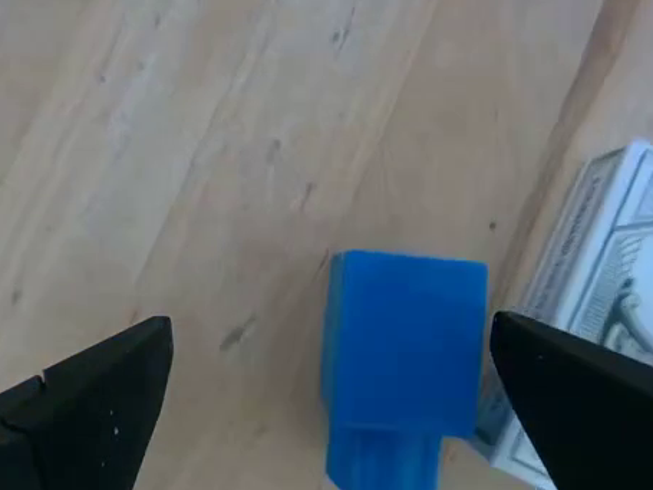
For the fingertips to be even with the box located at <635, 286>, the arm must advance 1.1 cm.
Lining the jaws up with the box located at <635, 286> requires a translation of 7.9 cm to the right and 0.6 cm up.
